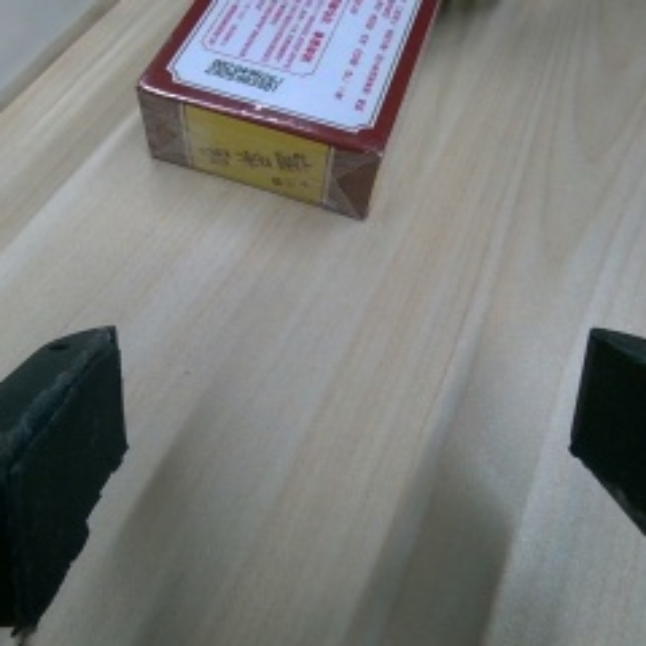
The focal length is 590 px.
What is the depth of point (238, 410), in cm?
12.5
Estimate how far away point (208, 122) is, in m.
0.138
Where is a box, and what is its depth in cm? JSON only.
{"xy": [275, 76], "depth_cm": 13.8}
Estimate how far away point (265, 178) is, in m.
0.148
